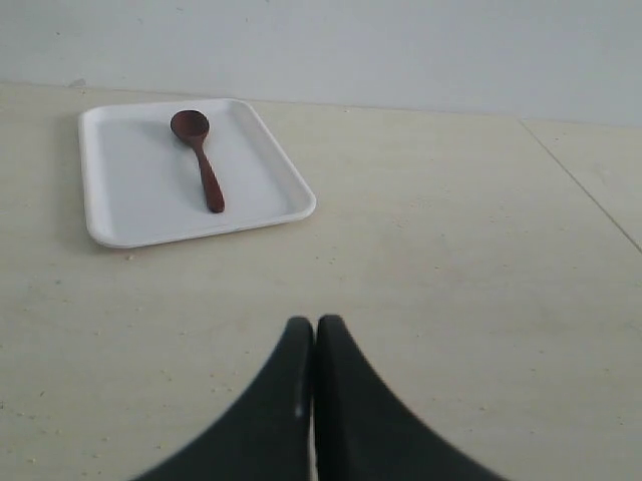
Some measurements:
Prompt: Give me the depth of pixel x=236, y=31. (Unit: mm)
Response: Estimated at 602 mm.

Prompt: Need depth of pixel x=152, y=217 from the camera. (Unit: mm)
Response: About 433 mm from the camera.

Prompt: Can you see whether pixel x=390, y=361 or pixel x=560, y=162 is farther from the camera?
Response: Pixel x=560, y=162 is further away.

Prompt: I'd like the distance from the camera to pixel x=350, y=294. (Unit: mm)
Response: 383 mm, roughly.

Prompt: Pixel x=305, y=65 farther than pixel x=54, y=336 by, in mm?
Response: About 313 mm.

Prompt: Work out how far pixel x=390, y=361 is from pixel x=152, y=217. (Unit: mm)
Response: Just about 237 mm.

